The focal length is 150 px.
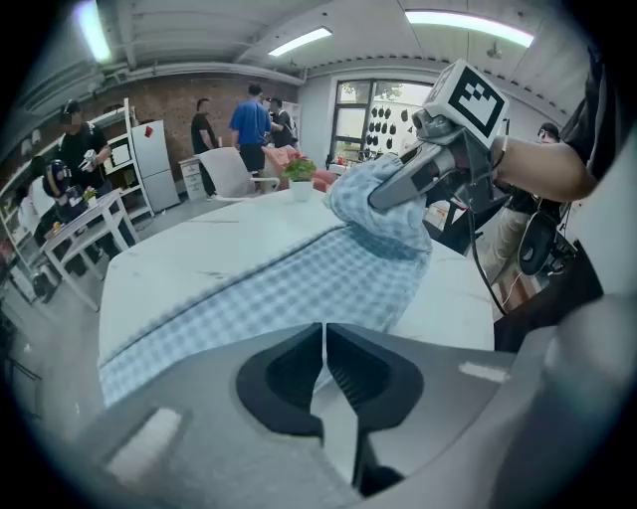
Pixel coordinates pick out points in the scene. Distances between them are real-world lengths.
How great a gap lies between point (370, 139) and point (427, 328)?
399.4 centimetres

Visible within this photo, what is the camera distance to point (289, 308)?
18.9 centimetres

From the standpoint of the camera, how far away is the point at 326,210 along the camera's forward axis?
17.15 inches

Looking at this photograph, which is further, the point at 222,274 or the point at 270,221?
the point at 270,221

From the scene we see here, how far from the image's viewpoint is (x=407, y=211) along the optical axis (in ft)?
0.516

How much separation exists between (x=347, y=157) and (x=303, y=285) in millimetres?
4122

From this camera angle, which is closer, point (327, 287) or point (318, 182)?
point (327, 287)

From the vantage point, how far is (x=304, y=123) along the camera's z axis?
3443 millimetres

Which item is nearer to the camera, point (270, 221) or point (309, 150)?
point (270, 221)

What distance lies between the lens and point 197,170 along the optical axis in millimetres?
2104

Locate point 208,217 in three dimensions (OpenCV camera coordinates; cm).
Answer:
(-31.3, -8.8, 35.2)

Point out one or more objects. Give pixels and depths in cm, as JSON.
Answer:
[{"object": "cloth", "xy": [300, 279], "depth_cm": 22.5}]

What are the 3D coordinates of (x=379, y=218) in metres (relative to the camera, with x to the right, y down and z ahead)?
(0.068, -0.037, 0.169)

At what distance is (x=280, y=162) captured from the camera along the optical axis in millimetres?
1266

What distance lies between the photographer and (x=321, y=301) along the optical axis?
0.199 meters

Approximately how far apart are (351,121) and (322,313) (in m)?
4.345

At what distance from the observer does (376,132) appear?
2802 mm

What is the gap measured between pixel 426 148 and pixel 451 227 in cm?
79.3
